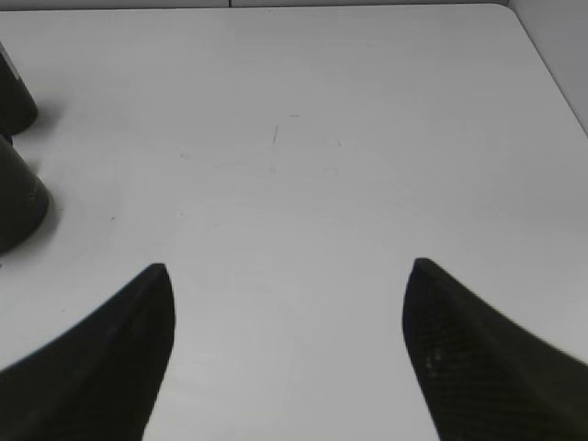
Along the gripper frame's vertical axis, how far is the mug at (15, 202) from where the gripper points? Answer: down 8 centimeters
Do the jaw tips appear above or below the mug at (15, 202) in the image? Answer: below
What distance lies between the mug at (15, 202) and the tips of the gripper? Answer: 33 centimeters
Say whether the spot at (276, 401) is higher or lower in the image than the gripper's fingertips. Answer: lower
